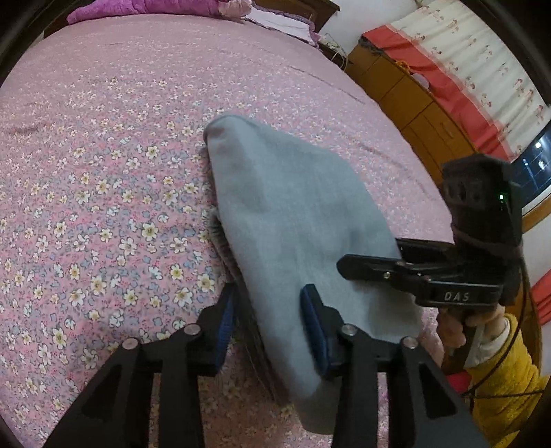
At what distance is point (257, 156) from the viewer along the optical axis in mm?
143

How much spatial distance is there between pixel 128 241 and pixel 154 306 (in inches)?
1.71

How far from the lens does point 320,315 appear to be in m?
0.087

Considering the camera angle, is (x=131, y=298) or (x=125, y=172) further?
(x=125, y=172)

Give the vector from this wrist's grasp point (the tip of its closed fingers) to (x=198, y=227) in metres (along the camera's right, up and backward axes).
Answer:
(-0.047, 0.040, -0.008)

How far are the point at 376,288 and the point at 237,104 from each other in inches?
9.63

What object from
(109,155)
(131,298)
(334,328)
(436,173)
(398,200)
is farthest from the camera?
(436,173)

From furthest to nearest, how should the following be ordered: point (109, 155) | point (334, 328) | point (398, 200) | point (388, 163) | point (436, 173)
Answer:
point (436, 173) → point (388, 163) → point (398, 200) → point (109, 155) → point (334, 328)

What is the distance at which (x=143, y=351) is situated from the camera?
0.061 meters

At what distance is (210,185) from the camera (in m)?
0.157

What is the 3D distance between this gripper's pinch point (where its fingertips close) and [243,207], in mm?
54

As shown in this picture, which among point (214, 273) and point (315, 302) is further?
point (214, 273)

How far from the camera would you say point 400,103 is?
117.5 cm

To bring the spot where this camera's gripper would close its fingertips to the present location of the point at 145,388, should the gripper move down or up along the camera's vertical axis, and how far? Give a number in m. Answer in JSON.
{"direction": "down", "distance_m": 0.018}

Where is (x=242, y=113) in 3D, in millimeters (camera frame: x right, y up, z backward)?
(-30, 144, -217)

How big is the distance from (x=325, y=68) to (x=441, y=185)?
1124 mm

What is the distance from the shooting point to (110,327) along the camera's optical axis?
8.7 cm

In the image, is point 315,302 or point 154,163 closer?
point 315,302

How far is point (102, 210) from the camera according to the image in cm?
11.0

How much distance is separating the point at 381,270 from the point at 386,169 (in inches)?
11.34

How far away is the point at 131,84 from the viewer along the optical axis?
16.8 centimetres

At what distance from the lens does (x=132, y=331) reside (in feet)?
0.305

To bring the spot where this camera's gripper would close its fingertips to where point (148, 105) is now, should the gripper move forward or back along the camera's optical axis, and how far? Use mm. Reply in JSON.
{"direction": "forward", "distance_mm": 34}

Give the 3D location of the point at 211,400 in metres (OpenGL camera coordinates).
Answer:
(-0.032, -0.094, -0.092)

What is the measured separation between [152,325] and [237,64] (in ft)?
1.361

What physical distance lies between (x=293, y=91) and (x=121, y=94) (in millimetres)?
285

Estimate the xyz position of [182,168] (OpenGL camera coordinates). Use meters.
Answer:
(-0.067, 0.053, -0.151)
